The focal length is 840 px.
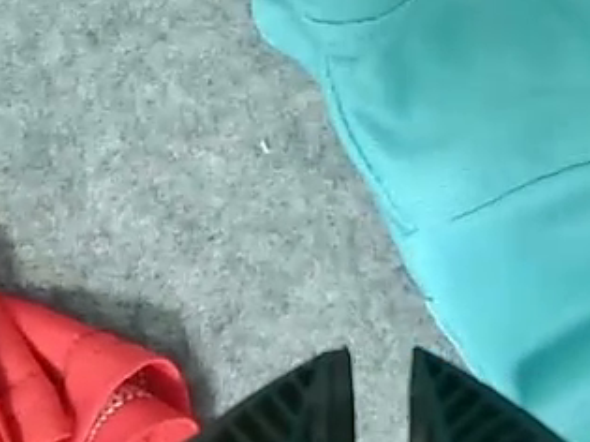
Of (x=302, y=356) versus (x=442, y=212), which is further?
(x=302, y=356)

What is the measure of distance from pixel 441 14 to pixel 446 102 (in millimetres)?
20

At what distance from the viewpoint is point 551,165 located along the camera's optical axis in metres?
0.200

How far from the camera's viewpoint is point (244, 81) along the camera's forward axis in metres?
0.217

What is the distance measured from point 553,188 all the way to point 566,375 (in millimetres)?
48

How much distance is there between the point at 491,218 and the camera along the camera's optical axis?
0.200 meters

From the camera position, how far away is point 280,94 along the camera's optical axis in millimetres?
216

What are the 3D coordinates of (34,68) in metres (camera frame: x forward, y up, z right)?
(0.228, 0.039, -0.066)

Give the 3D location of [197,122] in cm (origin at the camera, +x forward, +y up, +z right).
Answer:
(22.1, 2.5, -2.5)

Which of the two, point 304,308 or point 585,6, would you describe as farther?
point 304,308

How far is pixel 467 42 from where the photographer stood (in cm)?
19.0

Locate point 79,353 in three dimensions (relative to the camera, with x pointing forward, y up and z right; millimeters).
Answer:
(222, -33, -54)

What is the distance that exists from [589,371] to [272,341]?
3.28 inches

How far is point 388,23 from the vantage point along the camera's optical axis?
183 millimetres

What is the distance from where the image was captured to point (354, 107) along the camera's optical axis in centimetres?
18.9

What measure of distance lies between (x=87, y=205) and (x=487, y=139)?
0.106 m

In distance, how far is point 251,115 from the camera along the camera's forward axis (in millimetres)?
218

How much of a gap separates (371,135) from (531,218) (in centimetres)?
4.6

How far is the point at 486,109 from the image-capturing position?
195mm

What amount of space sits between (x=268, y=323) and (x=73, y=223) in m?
0.057

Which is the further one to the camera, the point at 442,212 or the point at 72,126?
the point at 72,126
